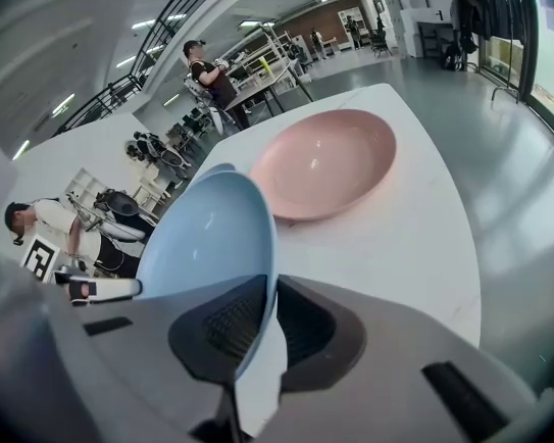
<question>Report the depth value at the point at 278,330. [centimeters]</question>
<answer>16.7</answer>
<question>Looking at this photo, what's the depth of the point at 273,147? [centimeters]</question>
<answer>31.3</answer>
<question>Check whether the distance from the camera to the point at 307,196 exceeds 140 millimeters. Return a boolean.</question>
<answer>True</answer>
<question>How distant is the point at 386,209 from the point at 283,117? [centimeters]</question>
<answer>43.3</answer>
